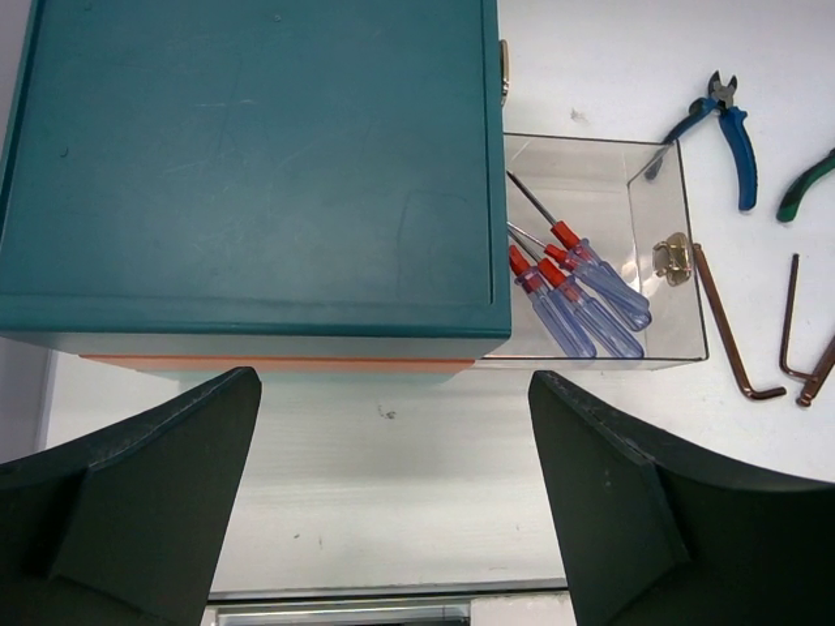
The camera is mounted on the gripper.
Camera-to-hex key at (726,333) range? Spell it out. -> forty-seven centimetres
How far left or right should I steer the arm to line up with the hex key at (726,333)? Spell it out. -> thirty centimetres right
